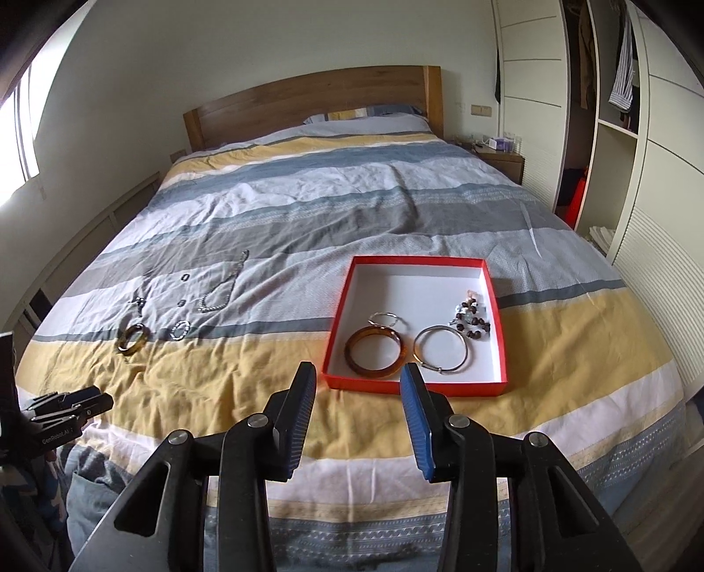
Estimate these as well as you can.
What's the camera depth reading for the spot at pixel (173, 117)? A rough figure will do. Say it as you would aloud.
One hundred thirty-seven centimetres.
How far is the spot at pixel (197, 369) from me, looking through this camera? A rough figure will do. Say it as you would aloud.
Thirty-three centimetres.
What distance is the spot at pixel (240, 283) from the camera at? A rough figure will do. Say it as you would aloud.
Forty-seven centimetres.
